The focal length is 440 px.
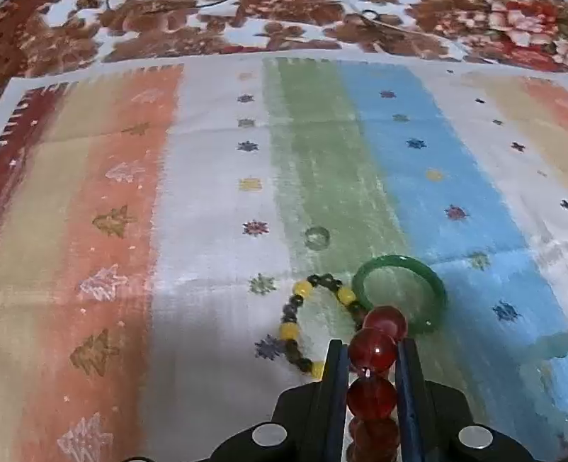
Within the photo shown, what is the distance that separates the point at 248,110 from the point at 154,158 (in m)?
0.137

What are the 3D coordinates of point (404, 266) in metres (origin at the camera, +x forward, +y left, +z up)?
(0.352, -0.100, -0.029)

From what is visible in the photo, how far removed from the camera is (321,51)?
0.660 m

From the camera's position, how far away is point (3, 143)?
0.490 m

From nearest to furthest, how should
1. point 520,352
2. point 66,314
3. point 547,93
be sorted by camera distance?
point 520,352
point 66,314
point 547,93

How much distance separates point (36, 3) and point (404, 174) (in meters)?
0.895

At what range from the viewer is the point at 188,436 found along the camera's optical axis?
0.246 meters

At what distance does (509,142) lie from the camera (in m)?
0.496

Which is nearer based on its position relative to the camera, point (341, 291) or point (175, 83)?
point (341, 291)

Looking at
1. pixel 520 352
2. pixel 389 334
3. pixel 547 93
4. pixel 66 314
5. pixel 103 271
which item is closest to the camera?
pixel 389 334

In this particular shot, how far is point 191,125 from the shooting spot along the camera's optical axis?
0.496 meters

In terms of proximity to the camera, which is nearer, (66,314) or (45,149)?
(66,314)

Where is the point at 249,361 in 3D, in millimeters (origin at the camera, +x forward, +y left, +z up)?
(289, 25, -88)

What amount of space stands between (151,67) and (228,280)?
16.75 inches

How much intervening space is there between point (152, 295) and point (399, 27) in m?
0.700

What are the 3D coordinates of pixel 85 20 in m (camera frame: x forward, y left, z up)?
(0.728, 0.412, 0.409)

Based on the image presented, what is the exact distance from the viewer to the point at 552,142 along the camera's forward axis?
0.507 metres

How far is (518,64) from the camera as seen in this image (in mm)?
706

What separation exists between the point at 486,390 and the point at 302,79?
47.0 cm

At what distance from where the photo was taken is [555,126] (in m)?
0.540

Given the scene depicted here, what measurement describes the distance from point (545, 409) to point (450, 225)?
0.194 m

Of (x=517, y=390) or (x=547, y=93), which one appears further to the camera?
(x=547, y=93)

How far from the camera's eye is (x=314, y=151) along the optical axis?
0.464 metres
